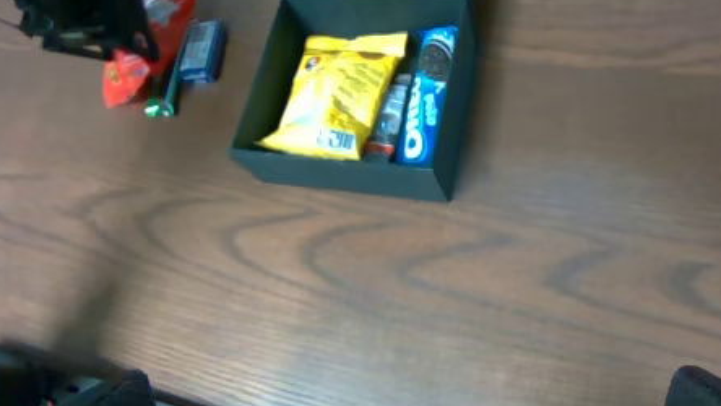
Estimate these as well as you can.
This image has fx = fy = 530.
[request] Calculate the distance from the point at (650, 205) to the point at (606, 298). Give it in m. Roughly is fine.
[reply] 0.09 metres.
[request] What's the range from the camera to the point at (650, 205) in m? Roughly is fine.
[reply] 0.43 metres.
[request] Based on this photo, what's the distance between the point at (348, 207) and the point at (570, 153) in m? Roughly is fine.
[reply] 0.22 metres.
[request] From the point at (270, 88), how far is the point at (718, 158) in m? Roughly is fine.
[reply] 0.42 metres.
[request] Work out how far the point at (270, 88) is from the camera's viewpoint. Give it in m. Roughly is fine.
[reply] 0.54 metres.
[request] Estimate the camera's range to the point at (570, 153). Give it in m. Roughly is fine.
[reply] 0.47 metres.
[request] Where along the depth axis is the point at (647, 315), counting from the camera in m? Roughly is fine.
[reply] 0.40 metres.
